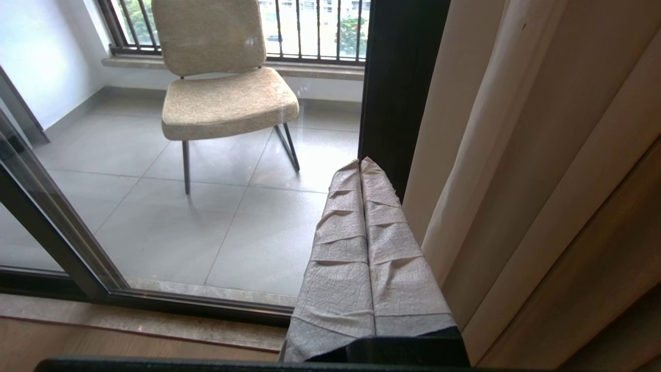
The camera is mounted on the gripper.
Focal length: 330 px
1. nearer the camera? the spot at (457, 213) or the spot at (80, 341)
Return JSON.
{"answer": "spot at (457, 213)"}
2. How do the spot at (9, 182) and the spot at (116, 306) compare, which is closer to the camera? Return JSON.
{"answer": "spot at (9, 182)"}
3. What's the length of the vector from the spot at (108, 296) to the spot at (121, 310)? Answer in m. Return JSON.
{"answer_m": 0.07}
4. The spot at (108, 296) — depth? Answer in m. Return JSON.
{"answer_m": 1.20}
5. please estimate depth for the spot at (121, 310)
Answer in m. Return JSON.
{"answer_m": 1.23}
